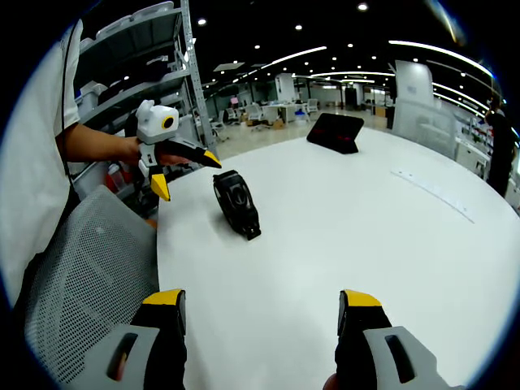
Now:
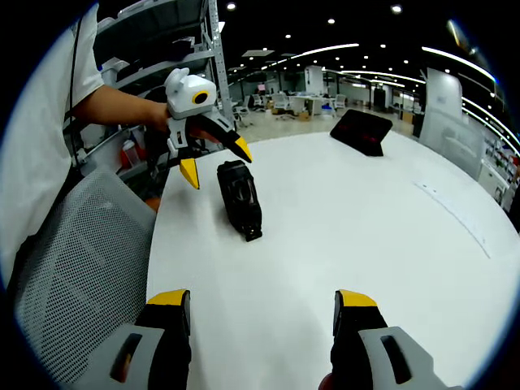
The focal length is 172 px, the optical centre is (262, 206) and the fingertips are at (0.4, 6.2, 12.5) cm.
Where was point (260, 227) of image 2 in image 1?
[258, 226]
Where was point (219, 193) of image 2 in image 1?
[216, 201]
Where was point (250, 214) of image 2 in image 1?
[246, 217]
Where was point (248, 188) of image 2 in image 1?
[244, 192]
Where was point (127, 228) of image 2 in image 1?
[131, 246]
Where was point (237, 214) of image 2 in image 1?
[237, 217]
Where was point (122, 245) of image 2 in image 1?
[128, 263]
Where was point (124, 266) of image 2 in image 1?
[133, 283]
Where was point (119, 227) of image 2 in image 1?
[123, 246]
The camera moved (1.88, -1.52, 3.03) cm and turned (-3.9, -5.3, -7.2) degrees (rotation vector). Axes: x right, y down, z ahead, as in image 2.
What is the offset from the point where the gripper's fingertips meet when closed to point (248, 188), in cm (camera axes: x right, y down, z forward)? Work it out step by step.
Match in image 1: (244, 192)
Lens distortion: too large to triangulate
Depth ≈ 22.6 cm
Right of the camera = (x - centre x) * depth / focal length = (248 - 262) * 22.6 / 172 = -1.8 cm
Down from the camera = (y - centre y) * depth / focal length = (188 - 206) * 22.6 / 172 = -2.4 cm
From the fingertips = (right, down, depth) - fingertips = (-1.8, -2.4, 22.6) - (0.4, 6.2, 12.5) = (-2.2, -8.6, 10.1) cm
Would closing now pinch that exact spot? no
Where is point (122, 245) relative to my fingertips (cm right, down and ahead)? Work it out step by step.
Match in image 1: (128, 263)
Lens distortion: too large to triangulate
Depth ≈ 20.3 cm
Right of the camera ≈ -22.5 cm
Down from the camera ≈ 6.3 cm
From the fingertips = (right, down, depth) - fingertips = (-22.5, 6.3, 20.3) - (0.4, 6.2, 12.5) = (-22.9, 0.1, 7.8) cm
Would closing now pinch that exact spot? no
